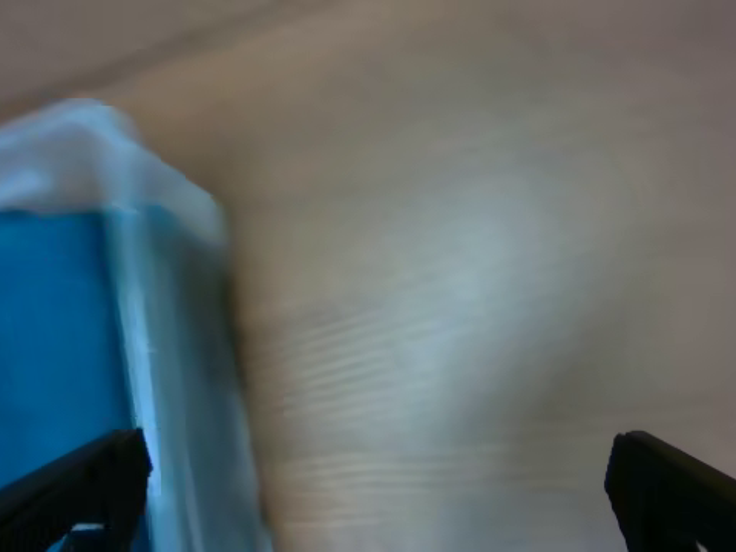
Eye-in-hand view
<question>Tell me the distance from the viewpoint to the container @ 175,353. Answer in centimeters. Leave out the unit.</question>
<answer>30.9</answer>
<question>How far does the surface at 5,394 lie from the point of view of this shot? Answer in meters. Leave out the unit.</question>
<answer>0.307</answer>
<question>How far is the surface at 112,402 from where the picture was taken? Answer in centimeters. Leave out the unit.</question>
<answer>30.3</answer>
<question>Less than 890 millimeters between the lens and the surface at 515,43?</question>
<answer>Yes</answer>
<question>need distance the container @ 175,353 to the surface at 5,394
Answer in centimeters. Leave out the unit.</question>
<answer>10.7</answer>
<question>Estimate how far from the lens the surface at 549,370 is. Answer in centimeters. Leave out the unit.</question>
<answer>34.5</answer>
